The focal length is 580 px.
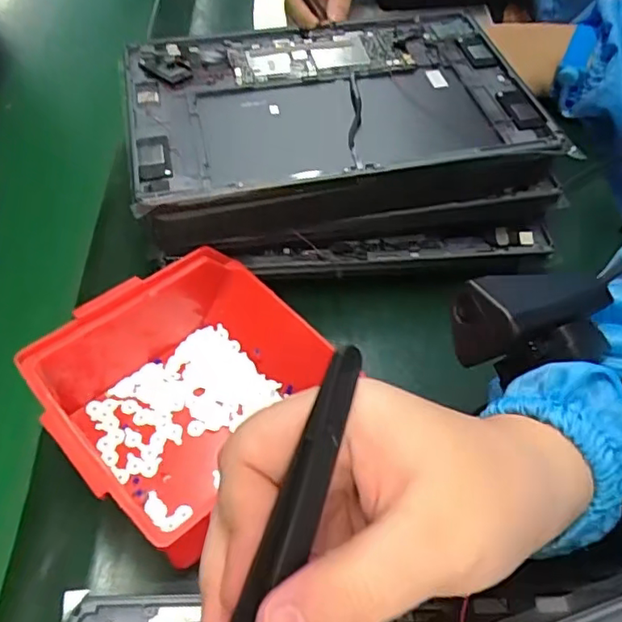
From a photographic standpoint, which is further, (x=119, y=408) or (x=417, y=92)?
(x=417, y=92)

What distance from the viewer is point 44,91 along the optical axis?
75.3cm

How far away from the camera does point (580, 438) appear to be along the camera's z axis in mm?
191

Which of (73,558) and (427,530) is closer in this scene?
(427,530)

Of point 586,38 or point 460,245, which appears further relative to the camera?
point 586,38

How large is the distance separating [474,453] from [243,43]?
0.34 meters

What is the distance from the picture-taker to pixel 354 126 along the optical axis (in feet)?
1.19

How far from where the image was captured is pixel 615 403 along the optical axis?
0.20 m

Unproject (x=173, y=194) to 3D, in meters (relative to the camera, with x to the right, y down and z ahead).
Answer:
(-0.075, -0.063, 0.315)

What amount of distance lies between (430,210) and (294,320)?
0.357 feet

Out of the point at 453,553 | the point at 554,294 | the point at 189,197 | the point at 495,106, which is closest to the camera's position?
the point at 453,553

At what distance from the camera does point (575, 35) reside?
0.48 meters

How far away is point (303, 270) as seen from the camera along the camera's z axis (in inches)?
14.32

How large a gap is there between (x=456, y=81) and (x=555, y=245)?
12.8 cm

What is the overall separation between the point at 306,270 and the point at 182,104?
0.430 feet

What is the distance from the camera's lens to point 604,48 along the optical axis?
44.6 cm

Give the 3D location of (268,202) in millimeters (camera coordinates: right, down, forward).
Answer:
(-24, -60, 319)

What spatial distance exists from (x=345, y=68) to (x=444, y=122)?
7.8 cm

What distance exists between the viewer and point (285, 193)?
32.0 centimetres

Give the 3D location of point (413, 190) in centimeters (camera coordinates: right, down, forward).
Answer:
(6.1, -7.1, 34.2)

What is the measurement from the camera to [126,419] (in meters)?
0.32

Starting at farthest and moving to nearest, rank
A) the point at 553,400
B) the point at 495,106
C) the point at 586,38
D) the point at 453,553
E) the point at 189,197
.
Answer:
the point at 586,38
the point at 495,106
the point at 189,197
the point at 553,400
the point at 453,553

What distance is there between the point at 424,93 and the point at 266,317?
0.18 m
